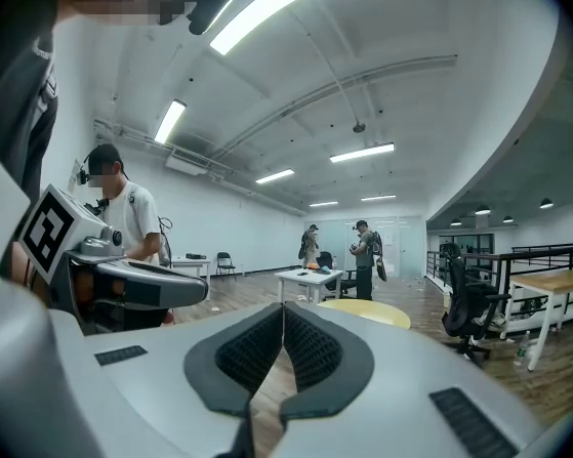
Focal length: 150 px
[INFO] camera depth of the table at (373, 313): 0.9 m
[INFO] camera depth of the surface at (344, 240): 6.6 m
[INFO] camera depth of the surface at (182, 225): 3.7 m
